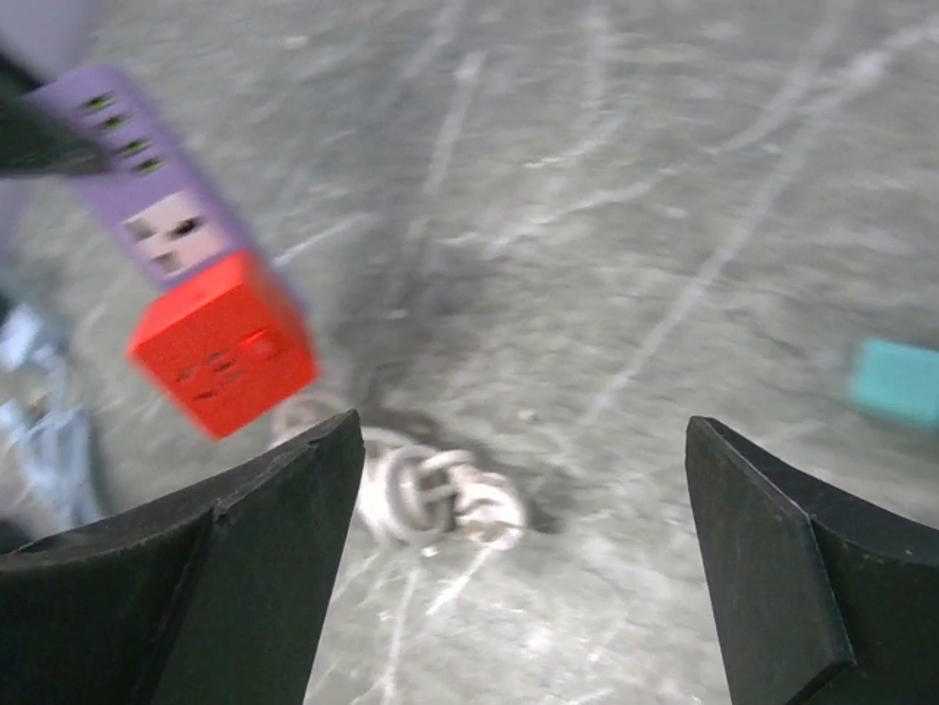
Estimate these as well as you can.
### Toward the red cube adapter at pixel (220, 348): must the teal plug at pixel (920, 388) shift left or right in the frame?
left

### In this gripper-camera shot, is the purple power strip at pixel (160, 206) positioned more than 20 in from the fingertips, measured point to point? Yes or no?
no

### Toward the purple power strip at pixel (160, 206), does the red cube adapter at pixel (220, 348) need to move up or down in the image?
up

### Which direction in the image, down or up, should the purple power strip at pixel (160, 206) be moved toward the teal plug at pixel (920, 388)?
down

